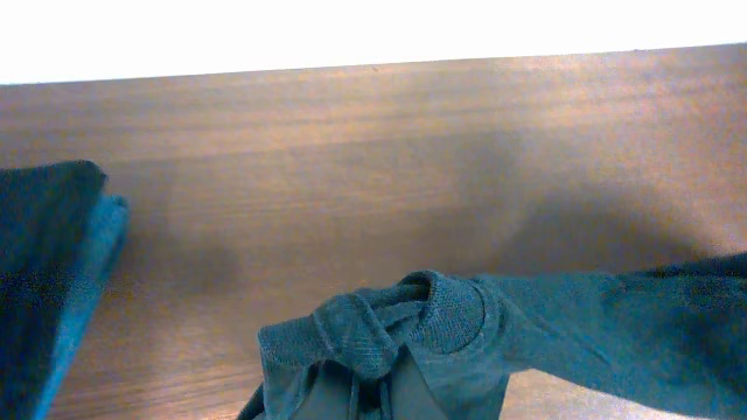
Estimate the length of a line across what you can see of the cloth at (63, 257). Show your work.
Real size ≈ 18.0 cm
Endpoints: (63, 162), (63, 375)
Size in pixels = 375 − 162 = 213 px
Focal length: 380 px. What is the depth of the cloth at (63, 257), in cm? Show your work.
Depth = focal length × real size ÷ size in pixels = 380 × 18.0 ÷ 213 = 32.1 cm
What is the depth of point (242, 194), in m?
0.423
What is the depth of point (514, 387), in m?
0.331
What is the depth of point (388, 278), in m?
0.379
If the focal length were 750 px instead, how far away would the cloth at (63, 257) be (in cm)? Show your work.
Depth = focal length × real size ÷ size in pixels = 750 × 18.0 ÷ 213 = 63.4 cm
